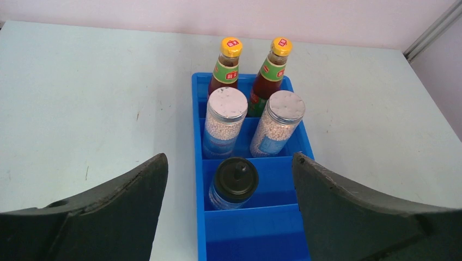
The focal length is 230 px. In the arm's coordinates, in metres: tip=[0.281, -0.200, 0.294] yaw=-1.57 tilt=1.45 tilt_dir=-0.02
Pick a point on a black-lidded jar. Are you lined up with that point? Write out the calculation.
Black-lidded jar: at (235, 182)
Spot straight below the gripper: (204, 222)
Error right in the picture ~ 0.036 m
Error up in the picture ~ 0.047 m
Picture right, in the arm's axes = (cos(yaw), sin(yaw)) = (cos(-1.57), sin(-1.57)) = (0.001, -1.000)
Picture up, in the arm's axes = (-sin(yaw), cos(yaw)) = (1.000, 0.001)
Move = error right * picture right + error up * picture up = 0.036 * (0.001, -1.000) + 0.047 * (1.000, 0.001) = (0.047, -0.036) m
Goal = tip + move = (0.281, -0.200) + (0.047, -0.036) = (0.328, -0.236) m
Distance to move = sqrt(0.047**2 + (-0.036)**2) = 0.059 m
Lined up (within 0.02 m)? 0.059 >= 0.02, so no
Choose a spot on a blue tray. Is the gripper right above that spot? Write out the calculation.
Blue tray: at (252, 233)
Spot straight below the gripper: (204, 222)
Error right in the picture ~ 0.087 m
Error up in the picture ~ 0.000 m
Picture right, in the arm's axes = (cos(yaw), sin(yaw)) = (cos(-1.57), sin(-1.57)) = (0.001, -1.000)
Picture up, in the arm's axes = (-sin(yaw), cos(yaw)) = (1.000, 0.001)
Move = error right * picture right + error up * picture up = 0.087 * (0.001, -1.000) + 0.000 * (1.000, 0.001) = (0.000, -0.087) m
Goal = tip + move = (0.281, -0.200) + (0.000, -0.087) = (0.281, -0.287) m
Distance to move = sqrt(0.000**2 + (-0.087)**2) = 0.087 m
Lined up (within 0.02 m)? 0.087 >= 0.02, so no
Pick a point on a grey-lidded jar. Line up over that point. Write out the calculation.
Grey-lidded jar: at (283, 114)
Spot straight below the gripper: (204, 222)
Error right in the picture ~ 0.100 m
Error up in the picture ~ 0.139 m
Picture right, in the arm's axes = (cos(yaw), sin(yaw)) = (cos(-1.57), sin(-1.57)) = (0.001, -1.000)
Picture up, in the arm's axes = (-sin(yaw), cos(yaw)) = (1.000, 0.001)
Move = error right * picture right + error up * picture up = 0.100 * (0.001, -1.000) + 0.139 * (1.000, 0.001) = (0.139, -0.100) m
Goal = tip + move = (0.281, -0.200) + (0.139, -0.100) = (0.420, -0.300) m
Distance to move = sqrt(0.139**2 + (-0.100)**2) = 0.171 m
Lined up already (within 0.02 m)? 0.171 >= 0.02, so no
